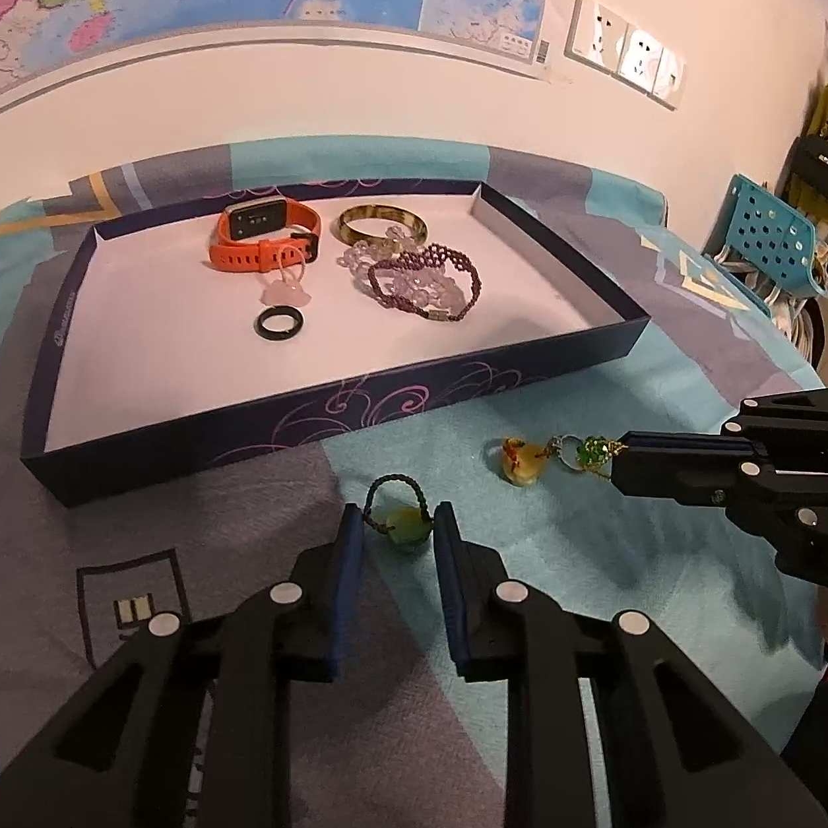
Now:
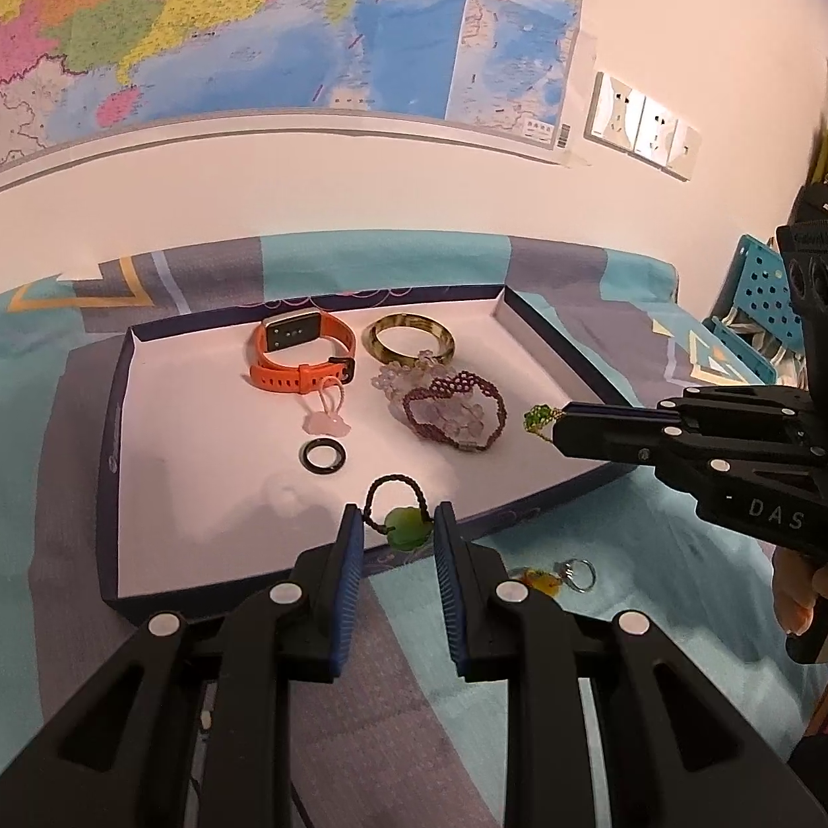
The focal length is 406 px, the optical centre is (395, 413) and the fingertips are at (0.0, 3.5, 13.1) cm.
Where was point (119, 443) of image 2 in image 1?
[69, 322]
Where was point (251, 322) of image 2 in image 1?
[215, 213]
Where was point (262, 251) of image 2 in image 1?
[232, 156]
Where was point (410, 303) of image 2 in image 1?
[381, 194]
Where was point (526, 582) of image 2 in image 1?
[508, 450]
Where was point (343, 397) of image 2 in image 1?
[304, 271]
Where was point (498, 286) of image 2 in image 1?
[474, 182]
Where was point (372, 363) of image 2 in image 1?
[338, 245]
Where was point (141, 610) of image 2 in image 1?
[68, 476]
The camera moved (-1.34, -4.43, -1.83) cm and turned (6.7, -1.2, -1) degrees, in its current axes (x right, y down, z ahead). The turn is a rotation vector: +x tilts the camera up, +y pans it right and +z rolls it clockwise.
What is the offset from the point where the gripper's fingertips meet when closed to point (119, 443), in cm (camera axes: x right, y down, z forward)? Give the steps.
Match in image 1: (69, 322)
Lens distortion: too large to triangulate
Depth by eye ≈ 17.0 cm
Right of the camera ≈ -13.9 cm
Down from the camera ≈ 1.5 cm
From the fingertips = (right, down, depth) − fingertips = (-13.9, 1.5, 17.0) − (0.0, 3.5, 13.1) = (-13.9, -2.0, 3.9) cm
Between the fingers? no
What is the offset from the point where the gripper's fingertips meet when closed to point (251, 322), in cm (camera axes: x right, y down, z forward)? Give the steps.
Match in image 1: (215, 213)
Lens distortion: too large to triangulate
Depth by eye ≈ 26.0 cm
Right of the camera ≈ -9.8 cm
Down from the camera ≈ -6.2 cm
From the fingertips = (right, down, depth) − fingertips = (-9.8, -6.2, 26.0) − (0.0, 3.5, 13.1) = (-9.8, -9.7, 12.9) cm
Between the fingers? no
